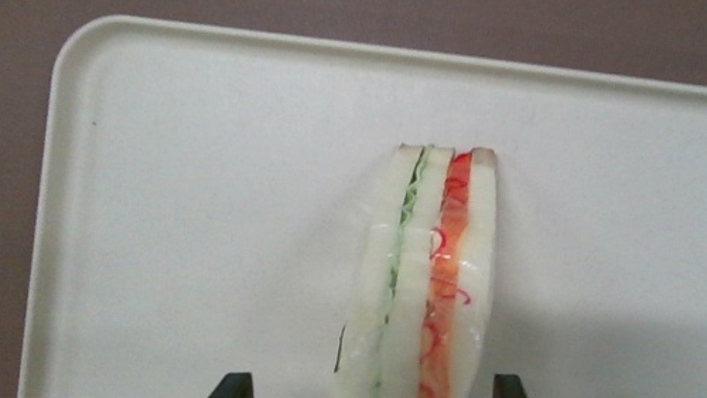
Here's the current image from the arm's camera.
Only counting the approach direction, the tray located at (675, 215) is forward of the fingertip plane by 10.4 centimeters.
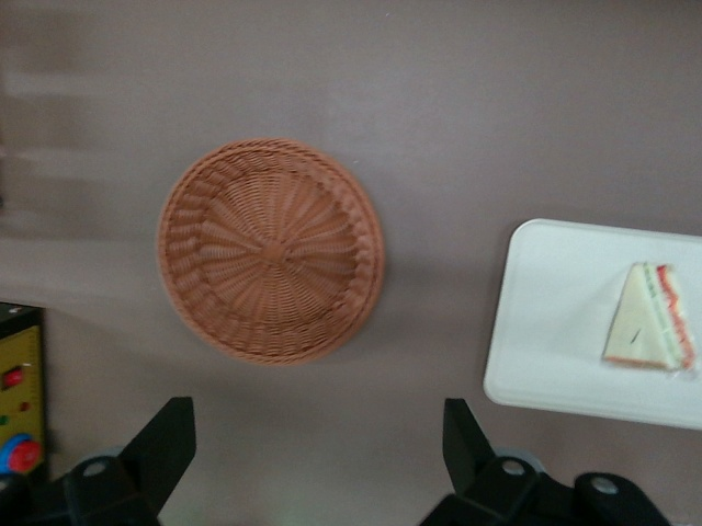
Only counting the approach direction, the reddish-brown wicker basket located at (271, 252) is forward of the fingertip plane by 42.7 centimeters.
